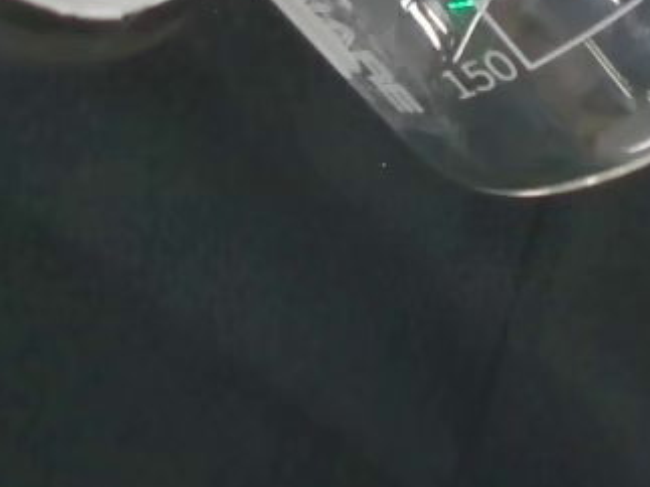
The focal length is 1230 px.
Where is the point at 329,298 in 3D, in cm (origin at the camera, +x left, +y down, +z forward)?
(-0.1, 1.4, 31.6)

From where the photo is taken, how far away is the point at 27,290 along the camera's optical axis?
262 millimetres

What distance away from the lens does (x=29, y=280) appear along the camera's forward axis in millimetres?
263

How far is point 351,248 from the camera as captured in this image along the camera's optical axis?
322 mm

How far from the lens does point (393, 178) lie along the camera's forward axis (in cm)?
33.3

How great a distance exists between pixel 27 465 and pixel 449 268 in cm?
13.4

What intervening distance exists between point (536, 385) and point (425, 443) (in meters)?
0.049

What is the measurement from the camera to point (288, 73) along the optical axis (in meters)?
0.311

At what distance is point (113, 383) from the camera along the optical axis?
0.275 m

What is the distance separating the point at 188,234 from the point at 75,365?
41 mm

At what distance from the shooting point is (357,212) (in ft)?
1.063

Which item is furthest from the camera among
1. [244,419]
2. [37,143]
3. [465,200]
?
[465,200]

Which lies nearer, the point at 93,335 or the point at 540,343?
the point at 93,335

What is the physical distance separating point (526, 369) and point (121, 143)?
14.9 centimetres

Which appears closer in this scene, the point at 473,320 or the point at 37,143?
the point at 37,143

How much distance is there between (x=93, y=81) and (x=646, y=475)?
0.231 metres

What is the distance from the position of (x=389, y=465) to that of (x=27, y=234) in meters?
0.119

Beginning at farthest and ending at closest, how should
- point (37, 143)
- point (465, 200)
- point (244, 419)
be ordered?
1. point (465, 200)
2. point (244, 419)
3. point (37, 143)

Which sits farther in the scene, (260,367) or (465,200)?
(465,200)

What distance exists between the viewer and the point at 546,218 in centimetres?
37.4

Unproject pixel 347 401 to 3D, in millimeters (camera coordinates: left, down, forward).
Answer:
(-6, 41, 319)

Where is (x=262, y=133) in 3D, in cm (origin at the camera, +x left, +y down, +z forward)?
(1.5, -2.7, 30.4)

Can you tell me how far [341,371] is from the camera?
31.8 centimetres
